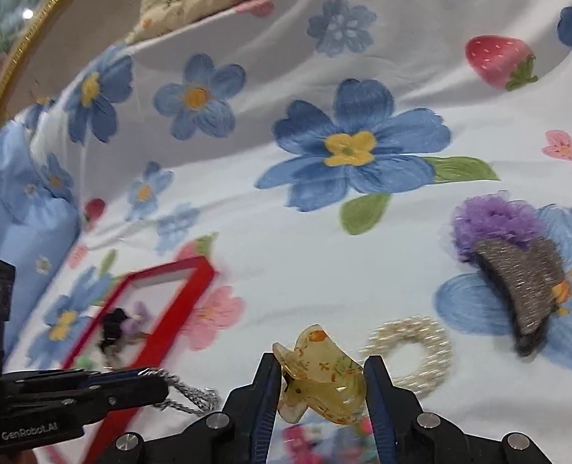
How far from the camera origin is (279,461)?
0.495ft

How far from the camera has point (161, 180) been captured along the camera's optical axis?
1.948 feet

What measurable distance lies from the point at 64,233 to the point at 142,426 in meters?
0.716

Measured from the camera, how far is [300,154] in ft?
1.559

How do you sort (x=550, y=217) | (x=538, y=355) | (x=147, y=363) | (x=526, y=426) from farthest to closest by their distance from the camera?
(x=147, y=363)
(x=550, y=217)
(x=538, y=355)
(x=526, y=426)

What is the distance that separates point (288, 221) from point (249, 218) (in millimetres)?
68

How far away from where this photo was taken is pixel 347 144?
43.8 cm

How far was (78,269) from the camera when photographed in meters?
0.607

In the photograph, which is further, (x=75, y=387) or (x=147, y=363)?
(x=147, y=363)

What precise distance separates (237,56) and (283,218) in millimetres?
321

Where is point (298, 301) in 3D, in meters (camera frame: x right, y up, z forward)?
(0.010, -0.059, 0.257)

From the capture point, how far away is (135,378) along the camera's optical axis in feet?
0.509

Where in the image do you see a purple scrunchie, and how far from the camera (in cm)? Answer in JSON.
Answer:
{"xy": [493, 221], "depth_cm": 20.2}

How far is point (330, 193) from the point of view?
372mm

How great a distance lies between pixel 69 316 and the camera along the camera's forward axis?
47.6 centimetres

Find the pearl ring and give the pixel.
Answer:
(413, 355)

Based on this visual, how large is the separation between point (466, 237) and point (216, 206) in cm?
36.5

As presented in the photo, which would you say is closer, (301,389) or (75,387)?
(301,389)

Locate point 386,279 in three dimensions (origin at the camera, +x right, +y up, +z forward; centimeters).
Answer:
(8.0, -3.7, 23.6)
